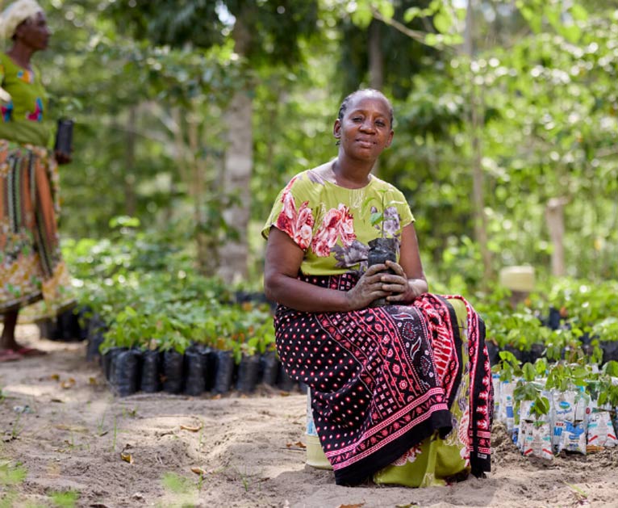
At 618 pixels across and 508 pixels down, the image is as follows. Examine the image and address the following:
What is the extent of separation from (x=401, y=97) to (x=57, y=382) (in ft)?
23.4

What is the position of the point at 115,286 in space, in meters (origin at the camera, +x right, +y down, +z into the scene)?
(-1.58, 0.26, 5.87)

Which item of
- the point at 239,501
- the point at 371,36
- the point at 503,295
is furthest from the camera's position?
the point at 371,36

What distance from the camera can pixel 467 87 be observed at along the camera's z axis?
7.15 meters

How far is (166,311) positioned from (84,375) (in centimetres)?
69

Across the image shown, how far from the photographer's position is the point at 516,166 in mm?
7871

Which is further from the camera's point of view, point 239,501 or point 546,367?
point 546,367

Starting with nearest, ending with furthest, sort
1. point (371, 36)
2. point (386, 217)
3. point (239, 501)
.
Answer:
1. point (239, 501)
2. point (386, 217)
3. point (371, 36)

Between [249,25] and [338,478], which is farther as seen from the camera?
[249,25]

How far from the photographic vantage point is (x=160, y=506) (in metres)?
2.35

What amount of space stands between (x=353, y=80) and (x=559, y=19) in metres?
4.68

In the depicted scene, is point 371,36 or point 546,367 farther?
point 371,36

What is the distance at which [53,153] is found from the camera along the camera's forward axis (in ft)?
17.6

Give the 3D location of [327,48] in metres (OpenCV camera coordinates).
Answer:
(0.31, -3.32, 11.60)

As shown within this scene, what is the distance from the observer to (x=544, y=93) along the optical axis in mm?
8047

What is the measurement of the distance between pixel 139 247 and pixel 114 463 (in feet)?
15.7

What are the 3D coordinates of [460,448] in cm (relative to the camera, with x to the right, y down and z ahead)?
(56, 72, 265)

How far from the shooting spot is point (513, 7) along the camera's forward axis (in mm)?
6484

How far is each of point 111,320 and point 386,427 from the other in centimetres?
288

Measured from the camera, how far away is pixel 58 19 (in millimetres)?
12805

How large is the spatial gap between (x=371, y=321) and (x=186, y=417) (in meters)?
1.46

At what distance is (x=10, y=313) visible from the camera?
5.27 metres

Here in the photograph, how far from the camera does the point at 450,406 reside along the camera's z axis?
2.63m
